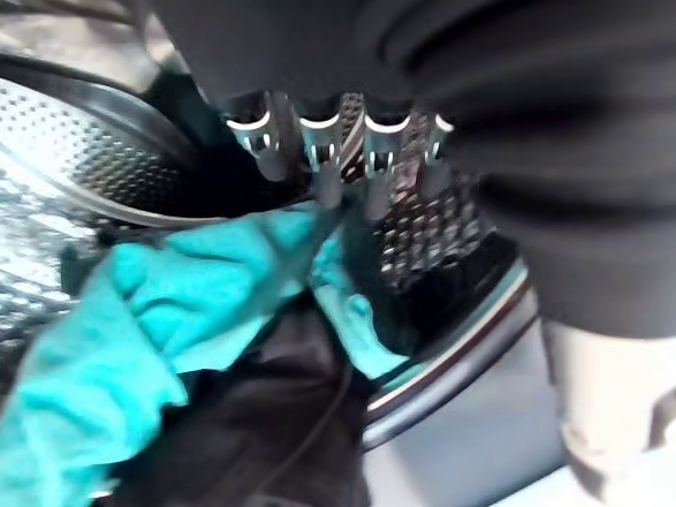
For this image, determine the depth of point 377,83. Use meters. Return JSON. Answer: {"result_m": 0.07}
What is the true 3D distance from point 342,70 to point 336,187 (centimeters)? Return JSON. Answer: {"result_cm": 8}
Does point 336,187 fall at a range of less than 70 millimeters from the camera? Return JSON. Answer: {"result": false}
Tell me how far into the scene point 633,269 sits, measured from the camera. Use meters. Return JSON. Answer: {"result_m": 0.06}
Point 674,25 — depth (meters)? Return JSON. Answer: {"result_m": 0.04}
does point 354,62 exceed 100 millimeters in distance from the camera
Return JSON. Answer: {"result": false}
